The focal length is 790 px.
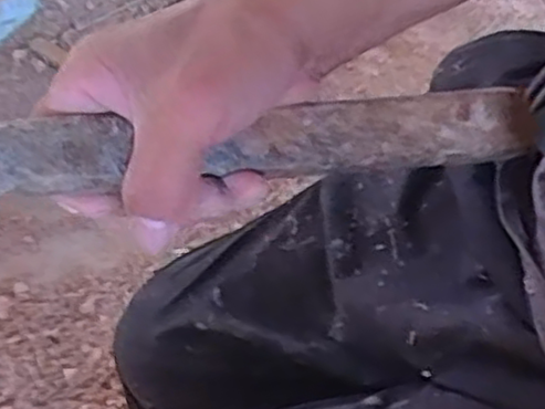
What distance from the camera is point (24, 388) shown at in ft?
3.363

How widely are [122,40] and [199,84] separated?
0.136ft

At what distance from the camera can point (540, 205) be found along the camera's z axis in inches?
16.14

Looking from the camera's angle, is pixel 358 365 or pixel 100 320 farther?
pixel 100 320

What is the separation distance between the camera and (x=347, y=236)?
488 mm

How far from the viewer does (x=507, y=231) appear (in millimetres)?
416

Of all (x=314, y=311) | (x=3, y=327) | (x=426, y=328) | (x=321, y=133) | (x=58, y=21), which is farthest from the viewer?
(x=58, y=21)

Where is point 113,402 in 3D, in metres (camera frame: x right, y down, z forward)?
(-0.211, 0.263, 1.039)

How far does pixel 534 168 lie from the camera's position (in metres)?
0.427

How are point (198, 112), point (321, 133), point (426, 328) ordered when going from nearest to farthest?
point (198, 112) → point (321, 133) → point (426, 328)

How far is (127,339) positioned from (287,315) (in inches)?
4.76

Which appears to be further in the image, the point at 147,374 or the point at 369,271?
the point at 147,374

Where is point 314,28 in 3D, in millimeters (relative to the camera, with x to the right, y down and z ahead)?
(16, -69, 312)

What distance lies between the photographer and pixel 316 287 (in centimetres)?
51.0

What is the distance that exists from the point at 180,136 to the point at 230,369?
0.275 meters

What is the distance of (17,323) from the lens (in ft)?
3.563

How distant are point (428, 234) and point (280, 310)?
0.111 m

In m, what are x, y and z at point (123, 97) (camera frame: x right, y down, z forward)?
(-0.058, -0.041, 0.303)

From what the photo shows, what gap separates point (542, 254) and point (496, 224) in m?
0.028

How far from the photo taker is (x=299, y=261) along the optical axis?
51.2 cm

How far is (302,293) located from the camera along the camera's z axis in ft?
1.689

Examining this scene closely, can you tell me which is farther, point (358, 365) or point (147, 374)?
point (147, 374)

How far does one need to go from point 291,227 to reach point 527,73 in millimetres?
171
